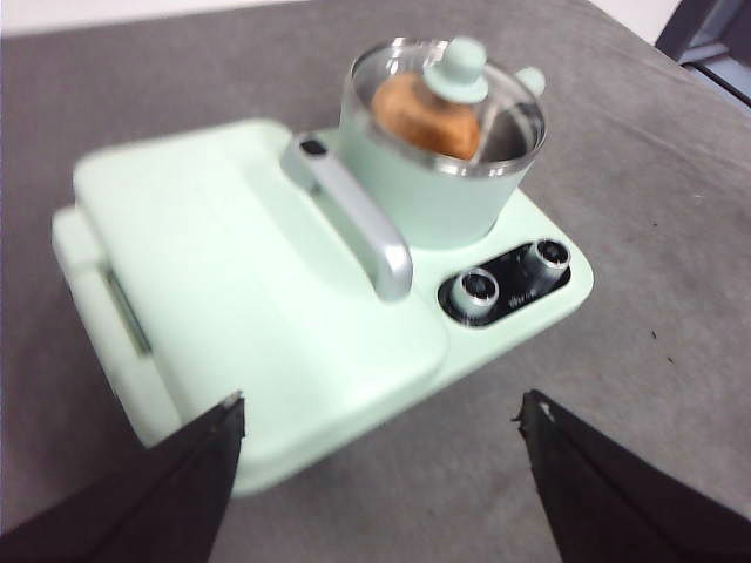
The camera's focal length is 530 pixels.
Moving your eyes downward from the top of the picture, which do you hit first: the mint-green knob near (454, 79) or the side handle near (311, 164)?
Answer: the mint-green knob
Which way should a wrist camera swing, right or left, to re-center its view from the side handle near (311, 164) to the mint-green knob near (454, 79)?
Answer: right
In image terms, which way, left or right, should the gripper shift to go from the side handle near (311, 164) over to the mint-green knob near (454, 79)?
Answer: right
